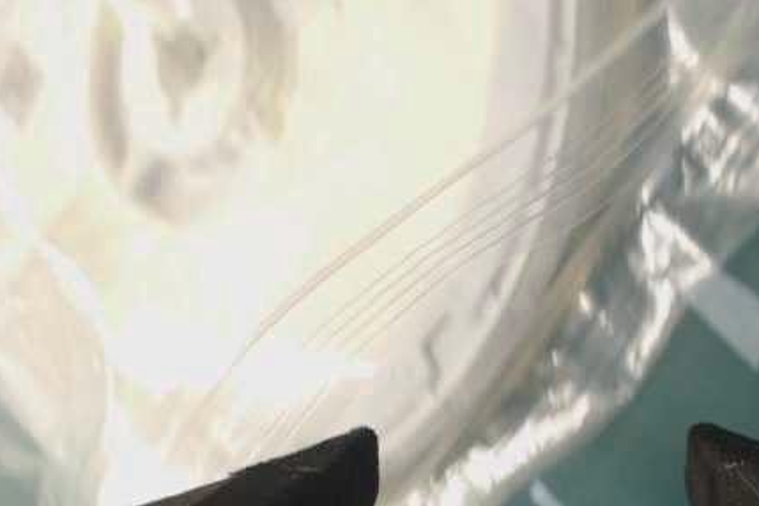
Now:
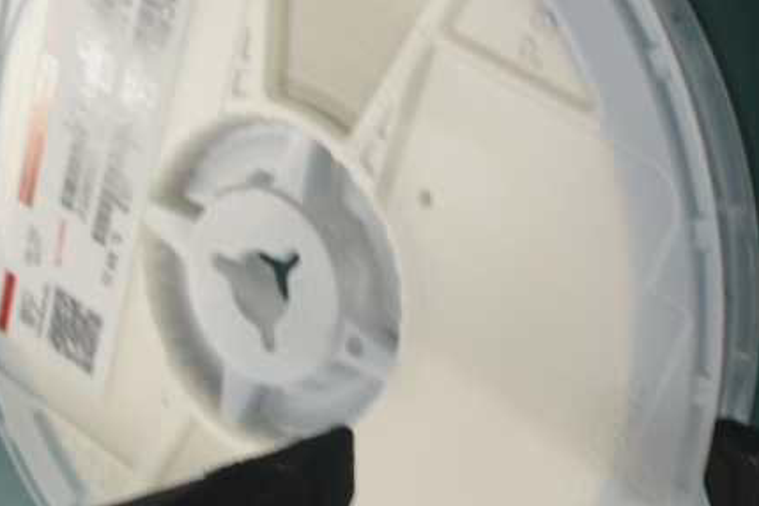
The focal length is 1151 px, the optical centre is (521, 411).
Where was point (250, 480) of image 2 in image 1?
on the gripper
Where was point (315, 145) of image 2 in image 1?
out of view
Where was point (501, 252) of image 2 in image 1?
out of view
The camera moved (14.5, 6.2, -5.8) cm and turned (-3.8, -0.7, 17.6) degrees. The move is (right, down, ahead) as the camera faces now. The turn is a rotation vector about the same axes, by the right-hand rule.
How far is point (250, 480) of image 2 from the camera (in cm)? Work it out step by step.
Same point in image 1: it moves with the camera, so can't triangulate
Estimated depth ≈ 12.8 cm
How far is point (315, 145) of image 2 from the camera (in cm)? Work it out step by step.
Same point in image 1: out of view, so can't triangulate
Estimated depth ≈ 19.0 cm
